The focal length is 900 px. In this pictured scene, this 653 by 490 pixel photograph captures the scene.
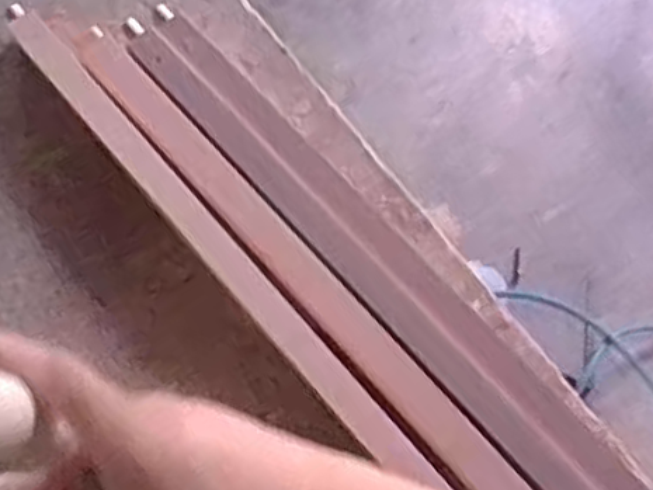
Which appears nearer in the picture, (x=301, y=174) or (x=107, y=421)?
(x=107, y=421)

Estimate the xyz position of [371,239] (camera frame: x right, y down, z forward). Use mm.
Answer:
(38, -5, 757)

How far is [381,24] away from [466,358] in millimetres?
1195

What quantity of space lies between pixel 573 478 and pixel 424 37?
109.5 centimetres

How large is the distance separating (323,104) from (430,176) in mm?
795

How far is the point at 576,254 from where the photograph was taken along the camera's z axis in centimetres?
153.2

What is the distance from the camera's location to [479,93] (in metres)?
1.607

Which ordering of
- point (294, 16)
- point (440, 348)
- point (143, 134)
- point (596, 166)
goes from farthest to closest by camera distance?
point (294, 16)
point (596, 166)
point (143, 134)
point (440, 348)

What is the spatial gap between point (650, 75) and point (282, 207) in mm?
1092

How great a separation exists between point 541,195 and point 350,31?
512 mm

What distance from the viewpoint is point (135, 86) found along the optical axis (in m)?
0.822

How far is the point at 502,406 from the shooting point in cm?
69.6

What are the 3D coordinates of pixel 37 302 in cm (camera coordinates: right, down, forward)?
(-24.4, 4.9, 78.7)

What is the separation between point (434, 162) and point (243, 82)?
84.3 centimetres

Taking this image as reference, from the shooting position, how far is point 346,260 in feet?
2.482

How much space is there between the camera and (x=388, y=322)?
2.422 ft

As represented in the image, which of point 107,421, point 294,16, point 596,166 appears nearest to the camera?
point 107,421

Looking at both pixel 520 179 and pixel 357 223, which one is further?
pixel 520 179

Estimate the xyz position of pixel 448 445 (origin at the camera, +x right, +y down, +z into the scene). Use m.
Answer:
(0.095, 0.157, 0.696)

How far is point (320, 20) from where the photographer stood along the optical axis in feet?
5.775

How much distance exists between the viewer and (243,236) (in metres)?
0.773

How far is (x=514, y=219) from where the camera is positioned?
1563mm

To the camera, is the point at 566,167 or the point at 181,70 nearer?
the point at 181,70
